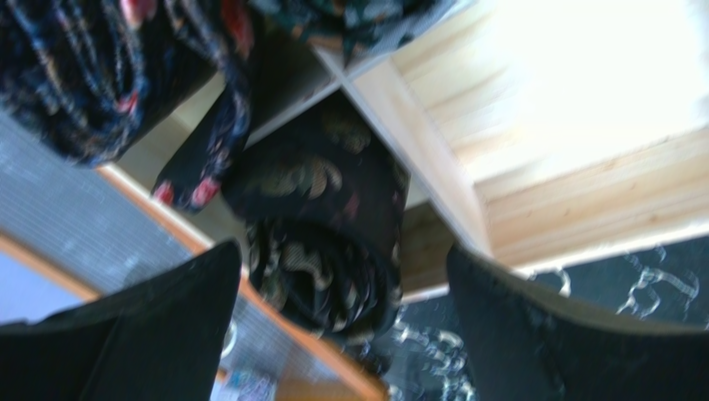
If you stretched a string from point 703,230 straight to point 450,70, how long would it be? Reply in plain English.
~10.5 centimetres
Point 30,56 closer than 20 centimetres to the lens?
yes
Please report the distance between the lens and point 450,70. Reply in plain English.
Close to 14.4 centimetres.
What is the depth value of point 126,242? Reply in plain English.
It's 27.0 centimetres away.
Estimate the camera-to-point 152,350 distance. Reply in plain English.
That's 8.1 centimetres.
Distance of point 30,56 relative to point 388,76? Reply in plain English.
About 11.8 centimetres.
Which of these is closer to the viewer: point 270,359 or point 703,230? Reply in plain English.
Going with point 703,230.
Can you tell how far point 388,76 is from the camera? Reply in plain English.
I'd say 13.7 centimetres.
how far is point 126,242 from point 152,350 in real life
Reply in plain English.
I get 22.4 centimetres.
